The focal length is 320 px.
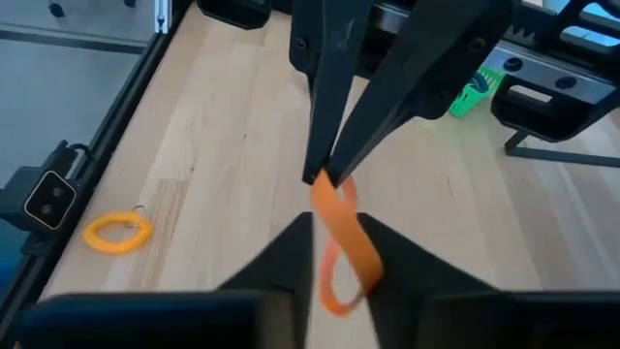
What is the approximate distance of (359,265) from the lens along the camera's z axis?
8.4 cm

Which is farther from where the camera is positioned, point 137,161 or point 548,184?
point 548,184

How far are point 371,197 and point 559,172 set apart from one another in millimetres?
263

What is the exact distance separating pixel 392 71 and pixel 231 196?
0.28m

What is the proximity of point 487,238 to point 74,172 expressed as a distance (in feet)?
1.49

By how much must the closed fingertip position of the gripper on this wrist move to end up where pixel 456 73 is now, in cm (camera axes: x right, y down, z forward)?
(4.6, -5.7, 1.0)

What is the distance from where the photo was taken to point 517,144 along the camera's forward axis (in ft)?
1.41

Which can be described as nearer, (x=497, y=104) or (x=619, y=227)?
(x=497, y=104)

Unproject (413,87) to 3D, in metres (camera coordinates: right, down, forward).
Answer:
(0.031, -0.026, 0.094)

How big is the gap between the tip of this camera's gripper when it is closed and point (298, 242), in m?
0.03

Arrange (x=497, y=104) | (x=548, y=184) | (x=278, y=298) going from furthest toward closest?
(x=548, y=184) → (x=497, y=104) → (x=278, y=298)

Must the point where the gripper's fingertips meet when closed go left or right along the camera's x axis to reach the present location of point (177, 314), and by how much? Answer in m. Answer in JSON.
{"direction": "left", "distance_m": 0.025}

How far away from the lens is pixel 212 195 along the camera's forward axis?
341 millimetres

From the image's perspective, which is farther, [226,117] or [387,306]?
[226,117]

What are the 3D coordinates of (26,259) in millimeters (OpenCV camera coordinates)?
(-255, 78, 282)

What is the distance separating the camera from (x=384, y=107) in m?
0.09

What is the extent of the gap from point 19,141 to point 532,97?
178.6cm

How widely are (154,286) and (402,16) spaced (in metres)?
0.29

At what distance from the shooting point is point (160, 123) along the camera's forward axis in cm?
39.0

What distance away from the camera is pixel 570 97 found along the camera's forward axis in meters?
0.13

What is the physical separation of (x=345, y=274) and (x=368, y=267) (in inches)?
9.26

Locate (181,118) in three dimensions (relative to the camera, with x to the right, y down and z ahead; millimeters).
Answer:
(-160, -69, 397)

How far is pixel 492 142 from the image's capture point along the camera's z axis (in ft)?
1.40

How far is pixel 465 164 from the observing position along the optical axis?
40.0 centimetres

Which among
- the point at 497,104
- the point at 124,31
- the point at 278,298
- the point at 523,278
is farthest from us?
the point at 124,31

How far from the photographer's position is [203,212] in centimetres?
32.9

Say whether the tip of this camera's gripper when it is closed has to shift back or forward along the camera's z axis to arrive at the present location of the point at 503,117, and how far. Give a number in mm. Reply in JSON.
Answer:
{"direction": "forward", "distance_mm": 34}
